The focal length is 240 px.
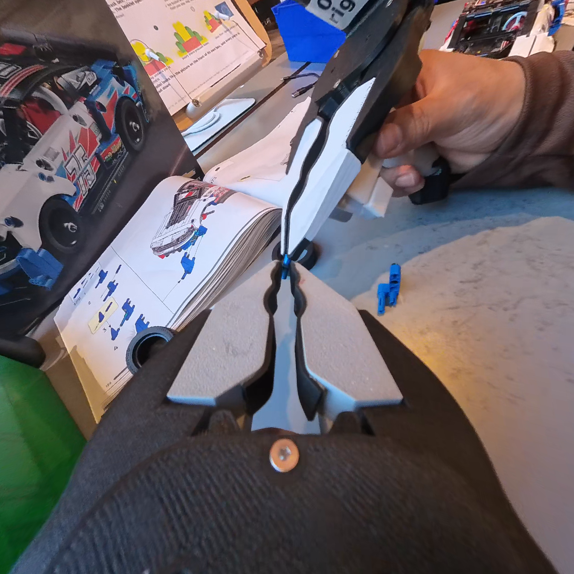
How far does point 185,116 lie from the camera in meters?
0.40

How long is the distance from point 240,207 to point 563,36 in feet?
1.61

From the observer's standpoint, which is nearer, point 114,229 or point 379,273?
point 379,273

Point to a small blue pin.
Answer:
(285, 266)

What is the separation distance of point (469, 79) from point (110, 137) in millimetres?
360

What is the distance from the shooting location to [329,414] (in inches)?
2.81

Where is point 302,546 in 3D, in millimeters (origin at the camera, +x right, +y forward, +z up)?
(2, 39, -42)

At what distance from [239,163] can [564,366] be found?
40.6 centimetres

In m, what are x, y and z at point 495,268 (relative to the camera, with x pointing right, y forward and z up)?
(0.156, 0.180, 0.014)

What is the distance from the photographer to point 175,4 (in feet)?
1.30

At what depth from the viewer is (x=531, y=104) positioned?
0.468 ft

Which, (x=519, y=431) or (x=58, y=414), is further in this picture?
(x=58, y=414)

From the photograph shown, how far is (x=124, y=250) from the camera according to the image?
29.8 cm

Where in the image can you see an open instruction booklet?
(174, 264)

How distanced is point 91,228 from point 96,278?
0.07 metres

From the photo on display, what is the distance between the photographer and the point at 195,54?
41.1 centimetres

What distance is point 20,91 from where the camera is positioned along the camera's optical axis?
0.23m

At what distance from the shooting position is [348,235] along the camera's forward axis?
0.24 m

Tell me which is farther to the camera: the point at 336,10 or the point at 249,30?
the point at 249,30
